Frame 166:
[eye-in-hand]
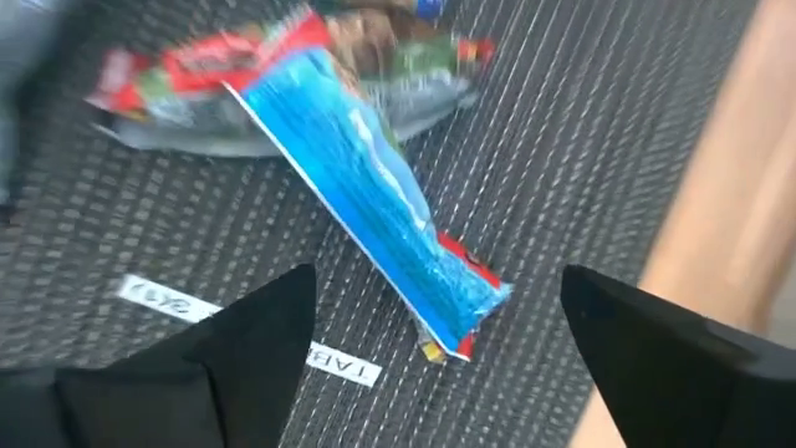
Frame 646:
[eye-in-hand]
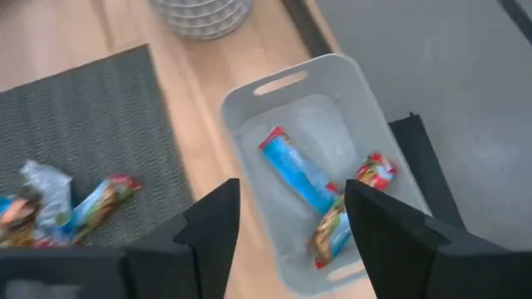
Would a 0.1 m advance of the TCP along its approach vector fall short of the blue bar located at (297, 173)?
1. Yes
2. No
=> 1
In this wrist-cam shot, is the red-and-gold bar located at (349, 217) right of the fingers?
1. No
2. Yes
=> 2
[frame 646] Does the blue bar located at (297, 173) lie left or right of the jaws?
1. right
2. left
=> 1
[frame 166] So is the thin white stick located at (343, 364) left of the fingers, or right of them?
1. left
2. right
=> 1
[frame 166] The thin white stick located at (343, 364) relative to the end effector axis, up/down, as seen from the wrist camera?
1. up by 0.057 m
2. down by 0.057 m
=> 2
